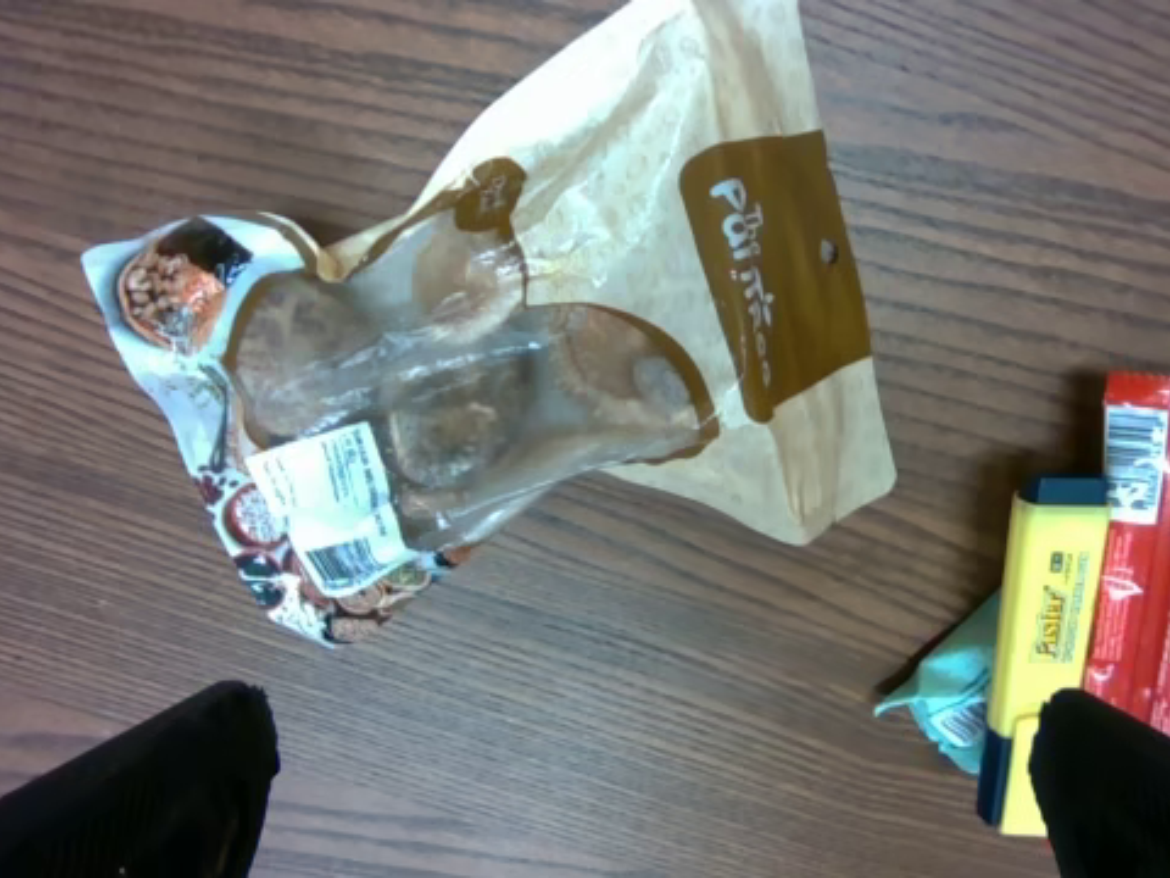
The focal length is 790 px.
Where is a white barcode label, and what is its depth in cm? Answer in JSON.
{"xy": [325, 488], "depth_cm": 22.2}
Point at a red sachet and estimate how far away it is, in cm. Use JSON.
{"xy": [1154, 537], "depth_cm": 22.1}
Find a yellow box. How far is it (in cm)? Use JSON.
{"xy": [1051, 637], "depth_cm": 22.7}
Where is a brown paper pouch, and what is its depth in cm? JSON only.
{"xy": [737, 318], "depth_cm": 20.3}
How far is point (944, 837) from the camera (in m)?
0.29
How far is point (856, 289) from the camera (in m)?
0.24
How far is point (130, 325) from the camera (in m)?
0.21
